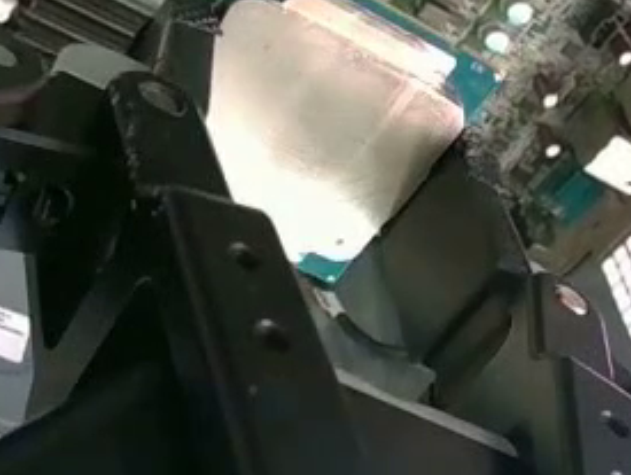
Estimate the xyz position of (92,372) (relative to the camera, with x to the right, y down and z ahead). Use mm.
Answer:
(-23, 14, 94)

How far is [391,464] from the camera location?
0.276ft

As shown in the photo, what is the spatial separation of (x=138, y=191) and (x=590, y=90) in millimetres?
267

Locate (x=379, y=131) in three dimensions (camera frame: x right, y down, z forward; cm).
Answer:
(1.0, -1.7, 14.6)

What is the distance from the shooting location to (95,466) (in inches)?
2.70

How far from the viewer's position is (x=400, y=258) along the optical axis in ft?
0.492

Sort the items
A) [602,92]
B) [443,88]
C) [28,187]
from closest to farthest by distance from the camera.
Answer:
[28,187]
[443,88]
[602,92]

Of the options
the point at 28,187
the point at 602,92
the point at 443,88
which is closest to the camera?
the point at 28,187

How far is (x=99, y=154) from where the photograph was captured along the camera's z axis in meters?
0.103

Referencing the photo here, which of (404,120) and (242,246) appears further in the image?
(404,120)

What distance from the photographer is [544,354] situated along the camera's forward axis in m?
0.107

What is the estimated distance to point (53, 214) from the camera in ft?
0.342

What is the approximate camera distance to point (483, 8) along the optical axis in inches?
11.99

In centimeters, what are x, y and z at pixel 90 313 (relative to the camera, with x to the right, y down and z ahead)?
(-2.4, 0.8, 9.8)

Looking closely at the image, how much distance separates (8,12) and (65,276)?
0.206 meters

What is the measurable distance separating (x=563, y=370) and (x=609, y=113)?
23.4 cm

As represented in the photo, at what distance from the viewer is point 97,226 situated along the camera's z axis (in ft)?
0.337

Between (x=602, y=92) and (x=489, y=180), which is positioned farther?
(x=602, y=92)

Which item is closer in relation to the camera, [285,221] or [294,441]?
[294,441]

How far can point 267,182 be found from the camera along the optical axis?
15.1 cm

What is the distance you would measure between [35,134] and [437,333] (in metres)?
0.064

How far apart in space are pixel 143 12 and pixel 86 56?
0.624 feet

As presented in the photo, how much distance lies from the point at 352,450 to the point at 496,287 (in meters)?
0.059
